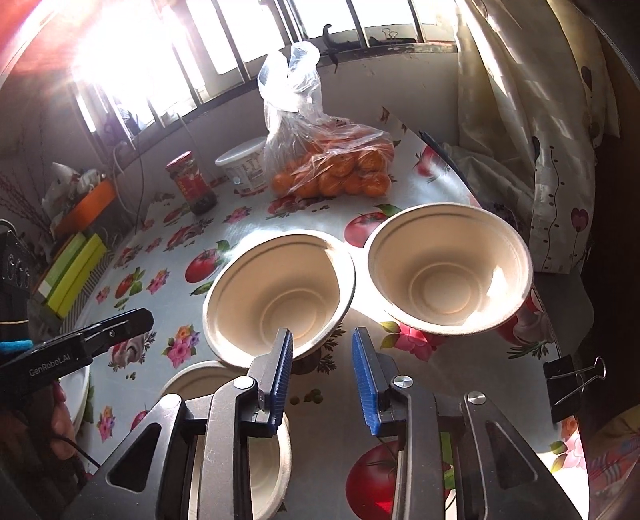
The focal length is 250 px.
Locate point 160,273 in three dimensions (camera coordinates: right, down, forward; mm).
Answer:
(-282, 3, 371)

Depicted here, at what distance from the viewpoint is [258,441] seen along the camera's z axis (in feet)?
0.501

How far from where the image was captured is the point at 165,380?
0.707ft

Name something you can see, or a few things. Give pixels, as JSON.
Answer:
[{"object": "binder clip", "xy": [568, 380]}]

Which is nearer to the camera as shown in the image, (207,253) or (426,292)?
(426,292)

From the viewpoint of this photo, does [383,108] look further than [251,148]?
Yes

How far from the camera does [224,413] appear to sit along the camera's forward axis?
0.200 ft

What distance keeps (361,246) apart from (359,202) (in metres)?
0.092

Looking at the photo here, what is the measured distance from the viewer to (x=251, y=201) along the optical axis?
1.458 feet

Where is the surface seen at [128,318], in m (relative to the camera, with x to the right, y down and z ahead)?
(-0.142, 0.035, 0.140)

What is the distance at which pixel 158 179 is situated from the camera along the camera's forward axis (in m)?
0.592

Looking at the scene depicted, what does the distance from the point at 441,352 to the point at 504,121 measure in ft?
1.636

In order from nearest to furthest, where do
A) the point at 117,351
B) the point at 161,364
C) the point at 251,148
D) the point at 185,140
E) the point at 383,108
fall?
the point at 161,364 < the point at 117,351 < the point at 251,148 < the point at 383,108 < the point at 185,140

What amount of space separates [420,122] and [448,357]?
0.541 metres

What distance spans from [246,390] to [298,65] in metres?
0.318

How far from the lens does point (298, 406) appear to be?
16.8 centimetres

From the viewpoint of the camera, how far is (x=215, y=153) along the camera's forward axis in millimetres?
554

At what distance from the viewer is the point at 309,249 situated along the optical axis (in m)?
0.220
